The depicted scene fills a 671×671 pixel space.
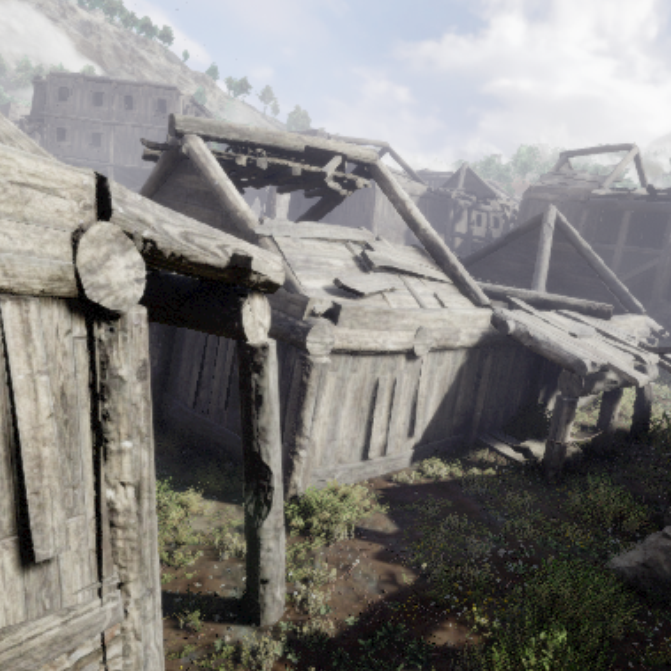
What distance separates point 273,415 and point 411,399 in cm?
541

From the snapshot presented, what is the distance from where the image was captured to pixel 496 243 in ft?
73.4

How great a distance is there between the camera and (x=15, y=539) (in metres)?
3.74

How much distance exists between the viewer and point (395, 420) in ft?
35.9

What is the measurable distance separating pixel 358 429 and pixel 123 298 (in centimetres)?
686

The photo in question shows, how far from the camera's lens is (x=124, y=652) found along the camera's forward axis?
182 inches

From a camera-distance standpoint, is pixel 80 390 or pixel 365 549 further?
pixel 365 549

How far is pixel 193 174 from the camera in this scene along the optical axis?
12086 millimetres

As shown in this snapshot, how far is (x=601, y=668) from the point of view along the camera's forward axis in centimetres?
584

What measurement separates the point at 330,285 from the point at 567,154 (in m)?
33.3

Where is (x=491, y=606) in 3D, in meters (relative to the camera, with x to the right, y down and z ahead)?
(2.03, 3.51, 7.03)

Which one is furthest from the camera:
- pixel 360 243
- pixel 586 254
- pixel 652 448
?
pixel 586 254

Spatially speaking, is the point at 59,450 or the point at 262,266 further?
the point at 262,266

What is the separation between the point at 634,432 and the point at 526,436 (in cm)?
357

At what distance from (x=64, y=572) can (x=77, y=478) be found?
645mm

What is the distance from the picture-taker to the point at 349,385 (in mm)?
10046

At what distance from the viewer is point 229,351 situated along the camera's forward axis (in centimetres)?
1082

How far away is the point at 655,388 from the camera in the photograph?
719 inches

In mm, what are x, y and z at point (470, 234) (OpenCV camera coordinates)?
(9833, -7275, 40345)

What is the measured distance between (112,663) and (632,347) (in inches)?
471

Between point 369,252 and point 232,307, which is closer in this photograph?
point 232,307

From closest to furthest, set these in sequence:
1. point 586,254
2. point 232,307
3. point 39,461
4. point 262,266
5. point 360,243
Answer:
point 39,461, point 262,266, point 232,307, point 360,243, point 586,254

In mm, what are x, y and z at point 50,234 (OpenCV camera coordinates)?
(-1705, -607, 3700)
